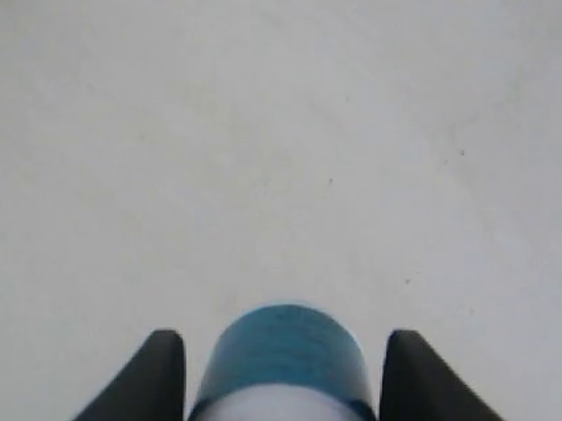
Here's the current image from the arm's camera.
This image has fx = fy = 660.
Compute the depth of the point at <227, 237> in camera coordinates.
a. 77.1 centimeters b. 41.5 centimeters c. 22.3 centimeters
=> c
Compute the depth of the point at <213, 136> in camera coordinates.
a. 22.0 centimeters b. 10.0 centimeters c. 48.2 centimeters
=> a
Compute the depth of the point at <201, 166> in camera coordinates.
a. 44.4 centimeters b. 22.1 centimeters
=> b
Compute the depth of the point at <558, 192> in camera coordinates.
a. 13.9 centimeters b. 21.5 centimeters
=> b
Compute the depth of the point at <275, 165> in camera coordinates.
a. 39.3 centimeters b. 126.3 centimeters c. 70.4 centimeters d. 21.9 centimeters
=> d
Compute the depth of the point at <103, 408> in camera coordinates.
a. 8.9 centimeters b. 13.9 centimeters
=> a
